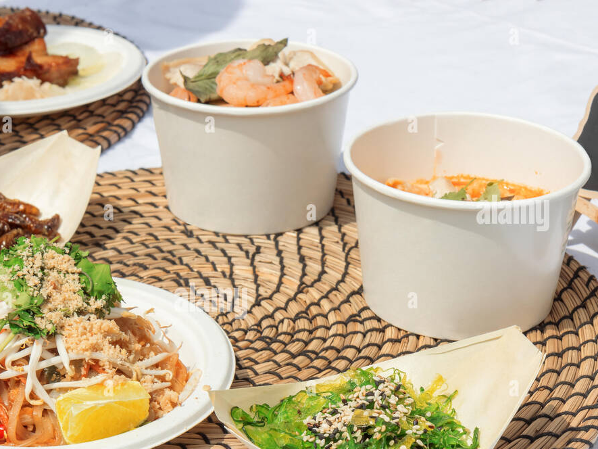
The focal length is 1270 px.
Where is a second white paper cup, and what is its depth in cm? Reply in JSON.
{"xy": [248, 152], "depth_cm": 74.5}
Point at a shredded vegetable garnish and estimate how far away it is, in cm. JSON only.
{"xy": [366, 431], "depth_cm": 54.8}
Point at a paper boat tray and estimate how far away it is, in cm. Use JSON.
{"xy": [461, 368], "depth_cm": 59.0}
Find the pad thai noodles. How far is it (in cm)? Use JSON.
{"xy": [40, 357], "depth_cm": 60.2}
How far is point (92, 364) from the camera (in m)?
0.60
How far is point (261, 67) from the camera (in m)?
0.76
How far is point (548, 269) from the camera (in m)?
0.65
